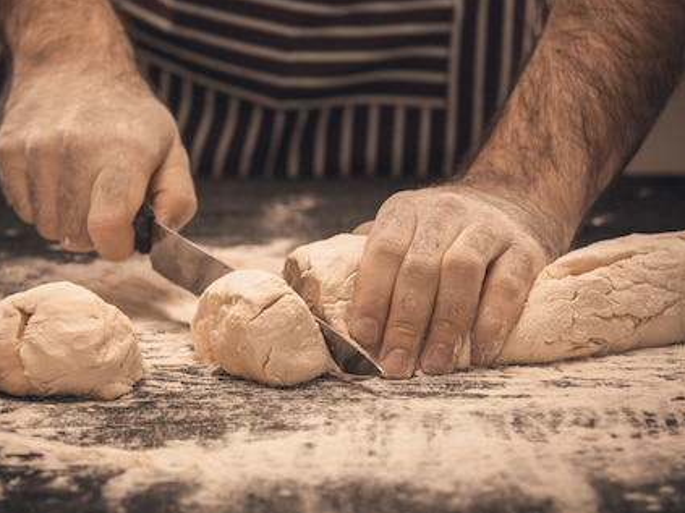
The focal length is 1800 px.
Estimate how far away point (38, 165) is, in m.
0.976
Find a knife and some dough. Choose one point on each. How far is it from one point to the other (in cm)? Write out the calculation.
Knife: pixel (212, 269), depth ≈ 95.1 cm
Dough: pixel (590, 293), depth ≈ 89.3 cm
Offset across the image ≈ 19.0 cm
Depth offset = 95.1 - 89.3 = 5.8 cm
Straight-line distance = √(offset across the image² + depth offset²) = √(19.0² + 5.8²) = 19.9 cm
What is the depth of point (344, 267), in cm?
90.7
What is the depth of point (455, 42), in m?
1.232
